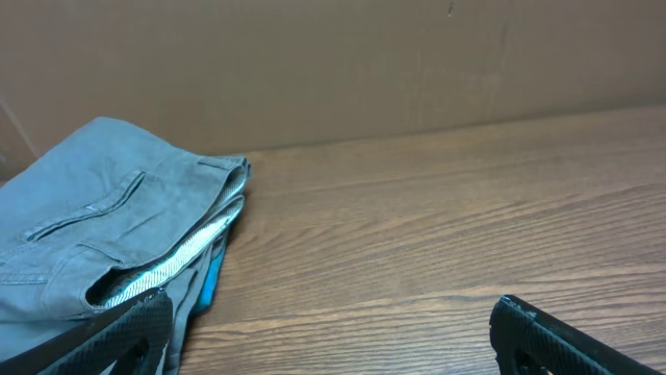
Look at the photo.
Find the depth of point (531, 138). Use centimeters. approx. 57.3 centimeters
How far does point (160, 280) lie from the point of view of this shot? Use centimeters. approx. 28.2 centimeters
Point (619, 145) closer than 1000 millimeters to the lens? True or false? true
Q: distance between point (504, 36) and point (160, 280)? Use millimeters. approx. 601 millimeters
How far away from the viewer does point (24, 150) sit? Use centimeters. approx. 57.3 centimeters
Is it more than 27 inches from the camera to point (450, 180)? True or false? false
